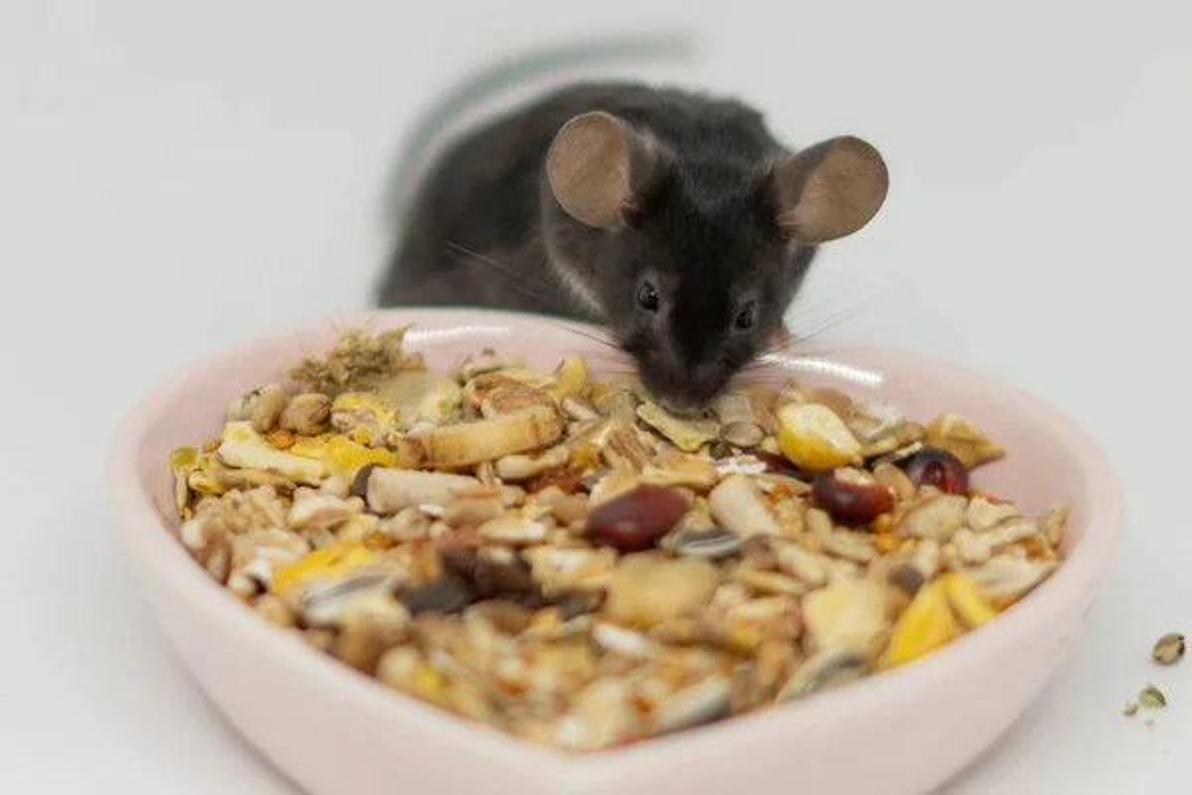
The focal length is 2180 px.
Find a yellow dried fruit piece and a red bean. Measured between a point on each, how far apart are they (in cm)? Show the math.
Yellow dried fruit piece: at (481, 440), depth ~ 24.7 cm
Red bean: at (636, 517), depth ~ 22.5 cm
Gap in the image plane ~ 1.9 cm
Depth gap = 24.7 - 22.5 = 2.2 cm
Straight-line distance = sqrt(gap in the image plane**2 + depth gap**2) = sqrt(1.9**2 + 2.2**2) = 2.9 cm
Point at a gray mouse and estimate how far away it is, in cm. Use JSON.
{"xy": [632, 219], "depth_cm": 27.4}
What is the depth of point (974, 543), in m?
0.228
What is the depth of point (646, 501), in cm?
22.7
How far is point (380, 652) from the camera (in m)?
0.202
